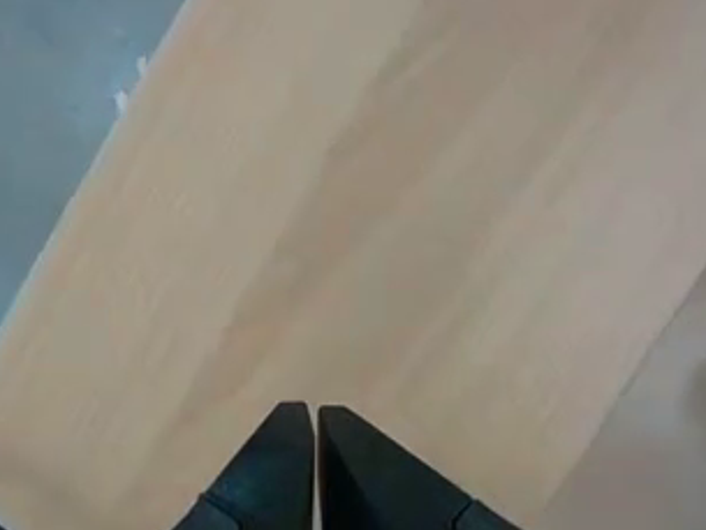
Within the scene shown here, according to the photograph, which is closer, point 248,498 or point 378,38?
point 248,498

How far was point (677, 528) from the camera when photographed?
0.371m

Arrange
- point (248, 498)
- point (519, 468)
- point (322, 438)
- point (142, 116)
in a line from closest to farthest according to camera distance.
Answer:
point (248, 498) < point (322, 438) < point (519, 468) < point (142, 116)

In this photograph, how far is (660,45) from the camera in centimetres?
25.1

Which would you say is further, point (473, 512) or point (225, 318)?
point (225, 318)

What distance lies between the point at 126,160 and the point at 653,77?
17.7 centimetres

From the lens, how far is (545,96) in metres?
0.254

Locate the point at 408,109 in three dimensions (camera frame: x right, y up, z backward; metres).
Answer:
(0.017, 0.051, -0.258)

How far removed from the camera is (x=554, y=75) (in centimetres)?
25.4

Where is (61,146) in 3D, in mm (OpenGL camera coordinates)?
(-529, 215, -1310)

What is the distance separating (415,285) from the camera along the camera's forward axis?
0.252 meters

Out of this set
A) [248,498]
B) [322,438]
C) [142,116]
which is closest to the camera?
[248,498]

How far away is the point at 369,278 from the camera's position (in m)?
0.254

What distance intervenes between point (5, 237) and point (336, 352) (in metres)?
1.231

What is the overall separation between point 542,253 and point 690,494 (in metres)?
0.193

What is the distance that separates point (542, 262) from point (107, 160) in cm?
15.6

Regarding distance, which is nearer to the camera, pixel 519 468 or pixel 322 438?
pixel 322 438

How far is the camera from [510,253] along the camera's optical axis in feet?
0.819

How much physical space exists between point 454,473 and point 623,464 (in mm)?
166

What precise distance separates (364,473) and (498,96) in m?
0.196

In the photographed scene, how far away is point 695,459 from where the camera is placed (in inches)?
14.71

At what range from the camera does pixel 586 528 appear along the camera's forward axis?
0.376 m

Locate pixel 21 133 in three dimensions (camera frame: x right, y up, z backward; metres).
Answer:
(-0.611, 0.245, -1.324)
